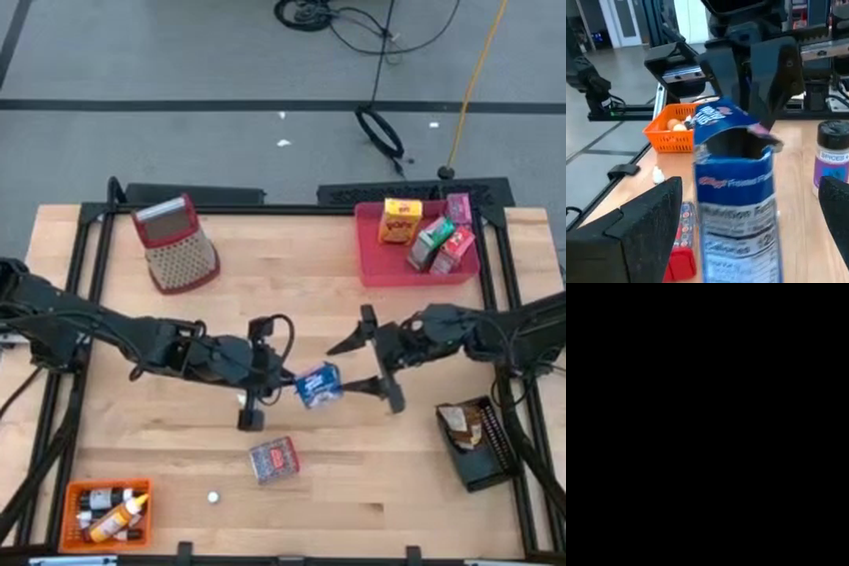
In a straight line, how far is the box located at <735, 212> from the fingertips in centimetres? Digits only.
1.6
